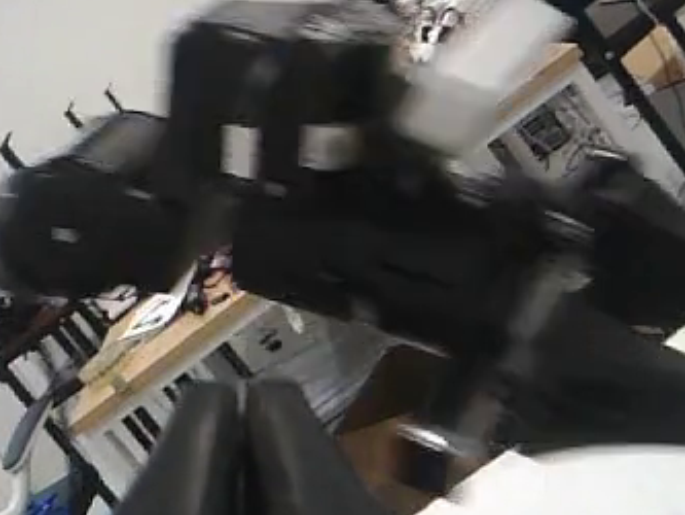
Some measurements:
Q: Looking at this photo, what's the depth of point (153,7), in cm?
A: 497 centimetres.
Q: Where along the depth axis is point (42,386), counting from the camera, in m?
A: 2.93 metres.
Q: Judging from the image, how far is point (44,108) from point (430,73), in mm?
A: 5120 millimetres.
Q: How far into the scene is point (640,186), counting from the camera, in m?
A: 0.35 metres.
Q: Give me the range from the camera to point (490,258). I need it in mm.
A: 317 millimetres.
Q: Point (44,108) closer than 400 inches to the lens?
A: Yes.
